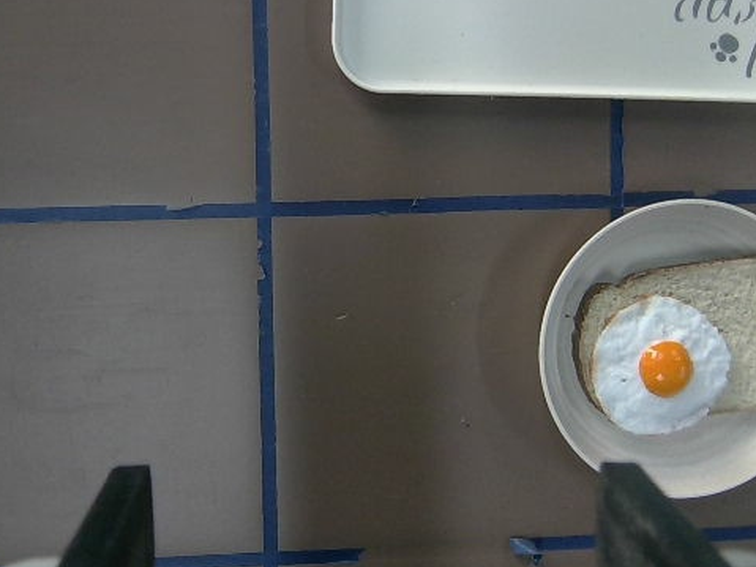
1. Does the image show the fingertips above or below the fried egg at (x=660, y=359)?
below
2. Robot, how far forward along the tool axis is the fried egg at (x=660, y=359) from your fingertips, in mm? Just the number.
306
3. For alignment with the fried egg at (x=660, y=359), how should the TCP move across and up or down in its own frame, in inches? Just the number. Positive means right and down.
(8.2, 2.6)
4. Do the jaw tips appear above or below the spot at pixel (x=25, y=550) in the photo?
above
